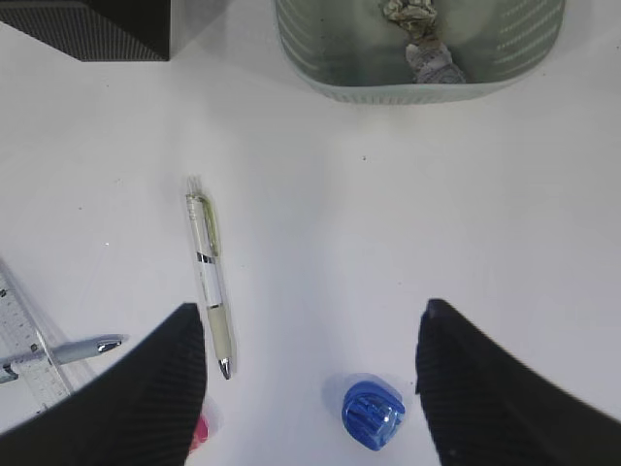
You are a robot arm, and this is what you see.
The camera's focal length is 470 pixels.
Seen from the camera, the point at (135, 369) lies at a depth of 9cm.
Between the point at (30, 431) and the point at (14, 352), the one lying at greater depth is the point at (14, 352).
The z-distance from the camera to the point at (506, 428) is 7cm.
Going straight from the point at (575, 162) to the point at (128, 268) covers 33cm.
The camera is separated from the point at (128, 268) by 36cm.
From the viewpoint of this photo, the point at (506, 126) is 33cm away.
The point at (30, 431) and the point at (506, 126) are 33cm apart.
